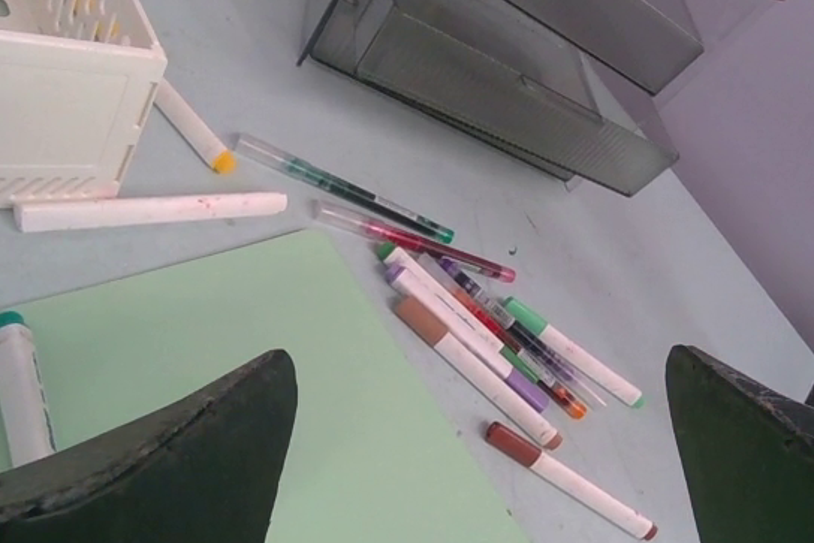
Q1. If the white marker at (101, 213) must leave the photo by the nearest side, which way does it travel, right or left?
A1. Left.

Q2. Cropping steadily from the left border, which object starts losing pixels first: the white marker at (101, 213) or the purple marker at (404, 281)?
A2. The white marker.

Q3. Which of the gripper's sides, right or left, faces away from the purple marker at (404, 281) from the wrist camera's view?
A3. Right.

